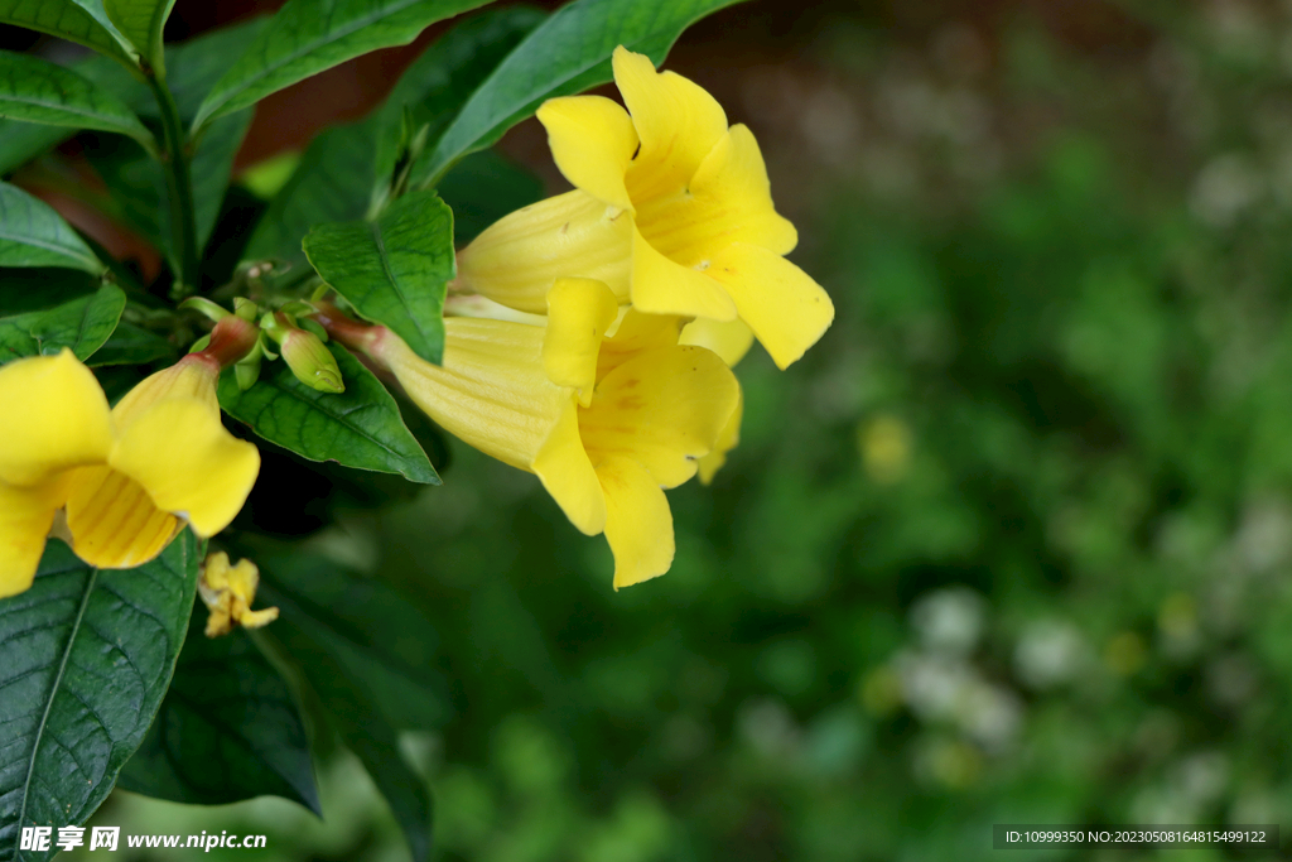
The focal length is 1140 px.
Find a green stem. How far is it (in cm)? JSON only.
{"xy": [177, 189], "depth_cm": 20.3}
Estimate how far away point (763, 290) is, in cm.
17.3
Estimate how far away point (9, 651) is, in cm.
16.9
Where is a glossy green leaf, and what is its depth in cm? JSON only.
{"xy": [329, 419], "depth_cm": 16.6}
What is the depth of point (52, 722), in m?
0.165
